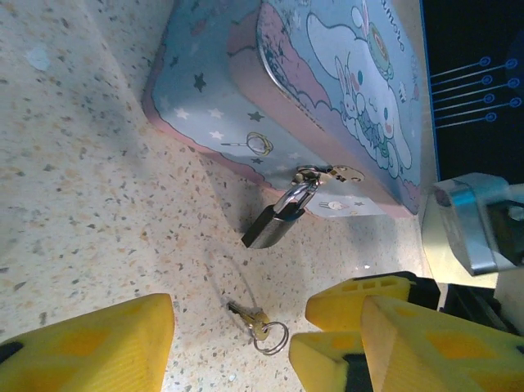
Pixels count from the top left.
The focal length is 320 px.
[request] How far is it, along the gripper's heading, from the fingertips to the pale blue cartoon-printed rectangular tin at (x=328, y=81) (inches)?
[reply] roughly 2.8 inches
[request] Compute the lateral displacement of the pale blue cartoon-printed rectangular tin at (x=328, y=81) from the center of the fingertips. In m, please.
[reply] right by 0.025 metres
